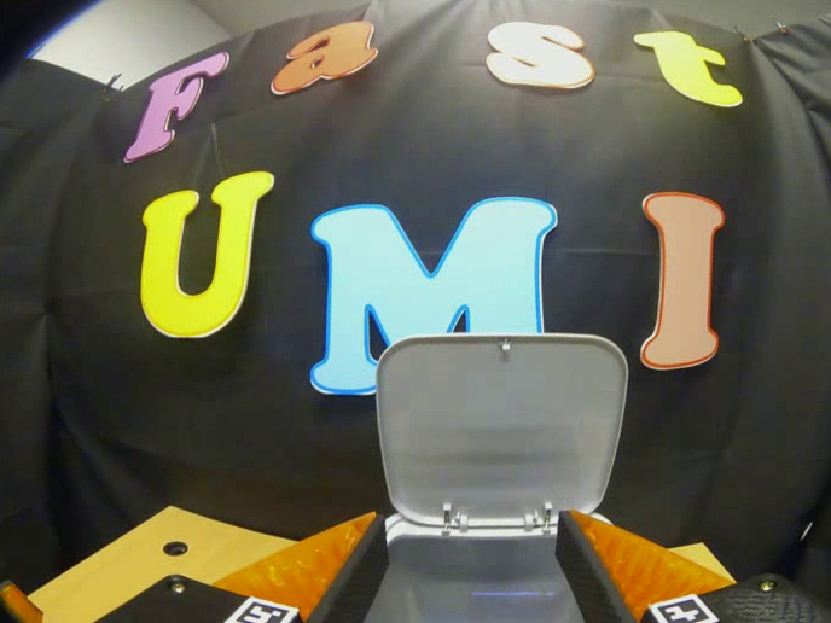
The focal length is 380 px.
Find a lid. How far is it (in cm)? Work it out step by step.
Pixel: (497, 401)
Edge pixels: (378, 428), (620, 428)
Apparent size = 620 - 378 = 242 px
Real size ≈ 19.2 cm
Depth = focal length × real size / apparent size = 380 × 19.2 / 242 = 30.1 cm
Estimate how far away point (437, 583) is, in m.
0.312
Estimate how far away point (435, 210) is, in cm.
48.8
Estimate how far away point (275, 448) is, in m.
0.553
